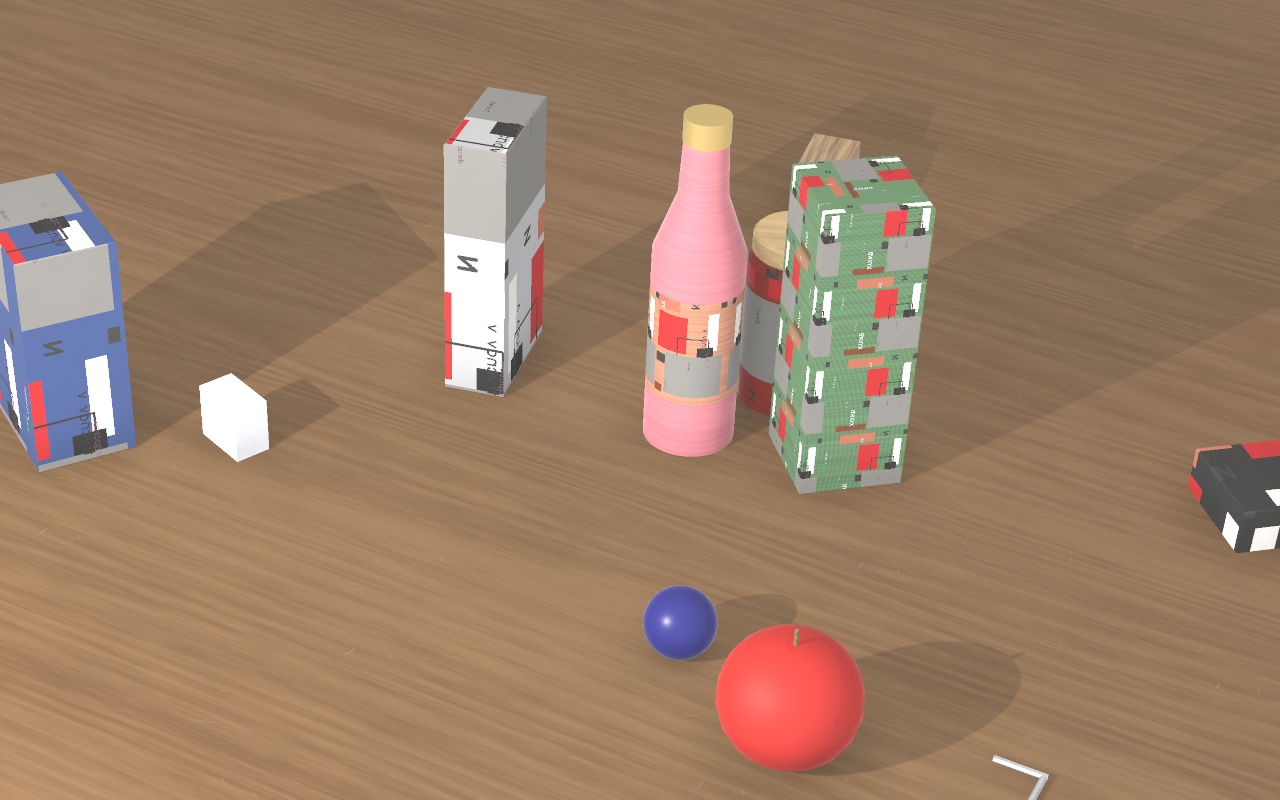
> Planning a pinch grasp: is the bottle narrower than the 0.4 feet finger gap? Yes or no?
Yes.
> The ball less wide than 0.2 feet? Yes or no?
Yes.
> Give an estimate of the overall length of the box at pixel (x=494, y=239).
0.7 feet.
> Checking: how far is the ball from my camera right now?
4.2 feet.
